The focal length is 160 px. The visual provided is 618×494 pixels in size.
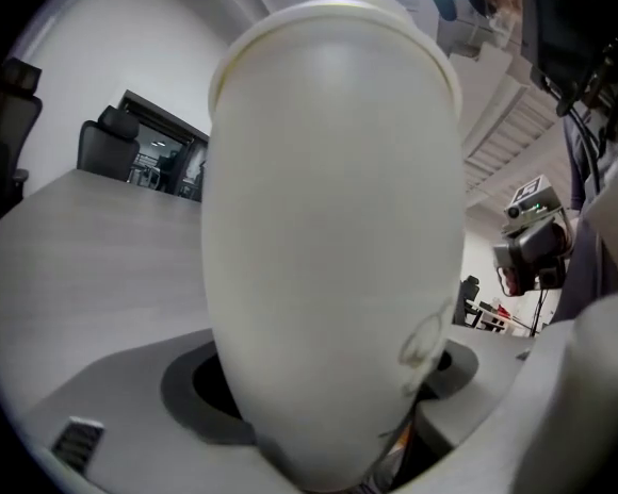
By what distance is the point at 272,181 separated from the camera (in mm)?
63

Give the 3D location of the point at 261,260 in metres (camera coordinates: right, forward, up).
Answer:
(-0.019, 0.064, -0.005)

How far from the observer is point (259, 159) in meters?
0.064

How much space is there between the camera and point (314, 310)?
0.202ft

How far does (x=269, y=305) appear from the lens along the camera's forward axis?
0.064 m

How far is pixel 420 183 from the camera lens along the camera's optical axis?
2.24 inches

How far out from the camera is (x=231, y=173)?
68 mm

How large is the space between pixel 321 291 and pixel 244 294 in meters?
0.033

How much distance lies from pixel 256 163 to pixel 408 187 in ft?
0.219

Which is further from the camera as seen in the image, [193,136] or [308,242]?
[193,136]

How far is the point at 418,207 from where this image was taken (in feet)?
0.189

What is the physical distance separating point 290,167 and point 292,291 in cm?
5.0

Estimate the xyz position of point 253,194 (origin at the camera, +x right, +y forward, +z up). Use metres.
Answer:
(-0.024, 0.065, 0.022)

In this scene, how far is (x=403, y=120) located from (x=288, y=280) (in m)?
0.089

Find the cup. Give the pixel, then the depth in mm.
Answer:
(331, 240), 59 mm

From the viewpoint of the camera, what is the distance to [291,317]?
63mm

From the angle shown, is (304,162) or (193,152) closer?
(304,162)
